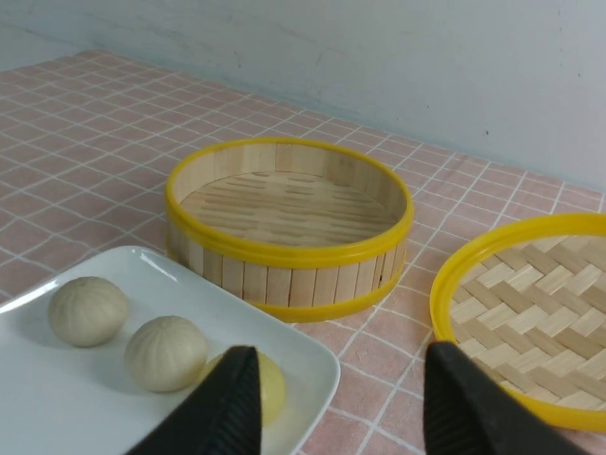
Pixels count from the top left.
### At what distance from the camera does pixel (188, 189) appear (centimetres)?
55.4

### Please give distance of pixel (264, 33) from pixel (372, 109). Answer in centimetres.
20.3

### Quick one: depth of pixel (230, 402) (centimetres)?
9.0

### the depth at pixel (445, 64) (centimetres)?
76.3

### Which has the larger distance to the camera, pixel (372, 109) or pixel (442, 383)?
pixel (372, 109)

### Depth estimate for pixel (472, 303), please. Answer in centimetres.
48.5

### If you measured straight from pixel (442, 383) to pixel (230, 402) with a ruler, what would you get (centimetres)?
3.7

